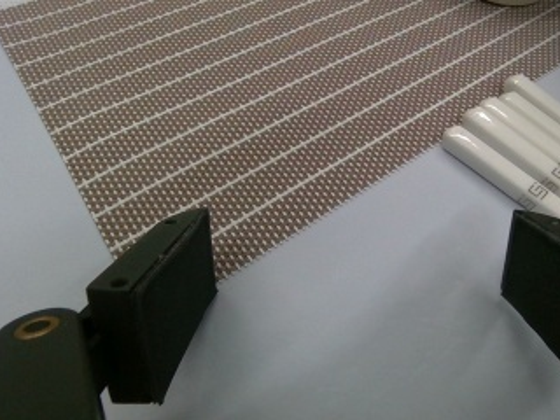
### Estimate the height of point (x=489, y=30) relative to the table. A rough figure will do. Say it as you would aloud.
zero centimetres

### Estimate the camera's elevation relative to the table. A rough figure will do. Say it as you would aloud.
ten centimetres

